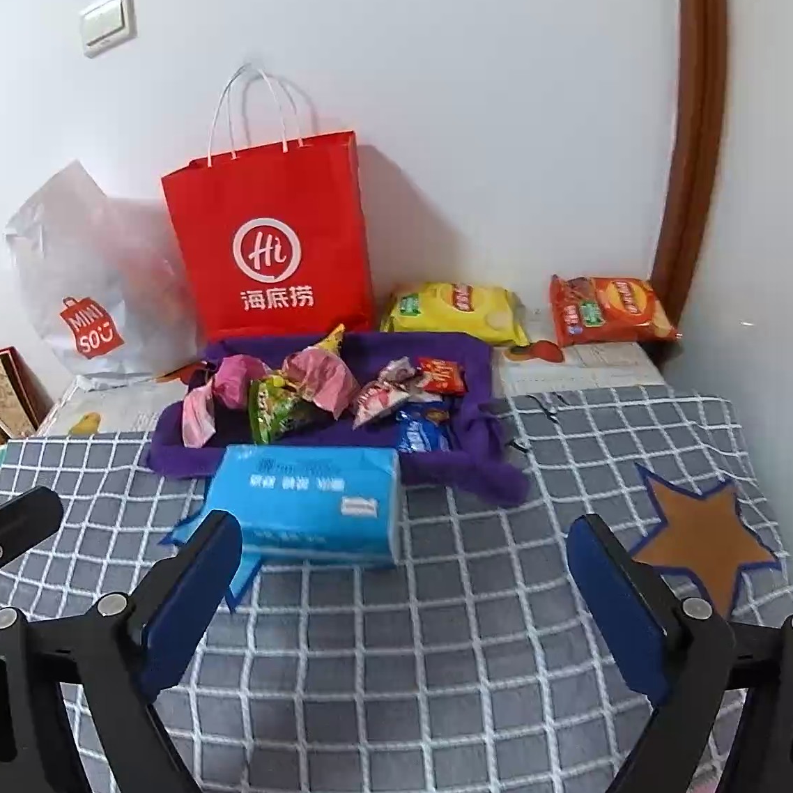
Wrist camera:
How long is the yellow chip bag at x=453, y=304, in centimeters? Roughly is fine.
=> around 17 centimeters
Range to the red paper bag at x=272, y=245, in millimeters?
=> 458 millimeters from the camera.
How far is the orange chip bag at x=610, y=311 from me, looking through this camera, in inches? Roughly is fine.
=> The orange chip bag at x=610, y=311 sits about 21 inches away.
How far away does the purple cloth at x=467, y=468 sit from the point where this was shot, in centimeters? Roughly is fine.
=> It's 36 centimeters away.
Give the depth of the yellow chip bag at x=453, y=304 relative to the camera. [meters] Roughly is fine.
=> 0.55 meters.
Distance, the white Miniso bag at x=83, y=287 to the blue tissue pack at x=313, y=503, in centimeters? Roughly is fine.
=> It comes to 41 centimeters.
